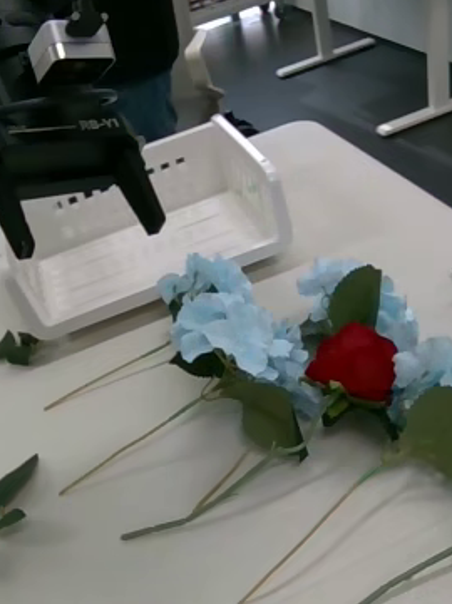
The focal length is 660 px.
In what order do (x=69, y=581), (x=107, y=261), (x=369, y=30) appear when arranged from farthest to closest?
1. (x=369, y=30)
2. (x=107, y=261)
3. (x=69, y=581)

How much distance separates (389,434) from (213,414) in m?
0.20

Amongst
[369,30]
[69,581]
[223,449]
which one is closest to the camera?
[69,581]

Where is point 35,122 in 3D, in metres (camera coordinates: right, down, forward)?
(-0.128, -0.120, 0.474)

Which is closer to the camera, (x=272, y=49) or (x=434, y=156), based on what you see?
(x=434, y=156)

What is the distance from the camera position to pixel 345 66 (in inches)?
144.50

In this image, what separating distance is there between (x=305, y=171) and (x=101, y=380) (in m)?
0.53

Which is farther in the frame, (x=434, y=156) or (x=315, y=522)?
(x=434, y=156)

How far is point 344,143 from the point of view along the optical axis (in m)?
1.17

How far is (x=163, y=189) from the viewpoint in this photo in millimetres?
1049

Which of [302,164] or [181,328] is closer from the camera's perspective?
[181,328]

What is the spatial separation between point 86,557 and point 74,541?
26 mm

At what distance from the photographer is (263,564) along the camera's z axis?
21.05 inches

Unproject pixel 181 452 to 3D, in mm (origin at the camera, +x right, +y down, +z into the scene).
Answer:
(-45, 155, 665)

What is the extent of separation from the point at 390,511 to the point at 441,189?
6.778ft

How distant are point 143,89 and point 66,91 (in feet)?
3.02

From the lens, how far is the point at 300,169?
44.32 inches

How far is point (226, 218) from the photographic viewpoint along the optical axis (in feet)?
3.35

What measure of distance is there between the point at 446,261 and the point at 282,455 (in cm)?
35.6

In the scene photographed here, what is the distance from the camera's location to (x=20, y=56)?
1.619 ft

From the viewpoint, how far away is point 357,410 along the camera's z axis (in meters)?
0.65

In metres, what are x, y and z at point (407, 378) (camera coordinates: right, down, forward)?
(0.163, 0.069, 0.580)

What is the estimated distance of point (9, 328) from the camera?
0.94 metres
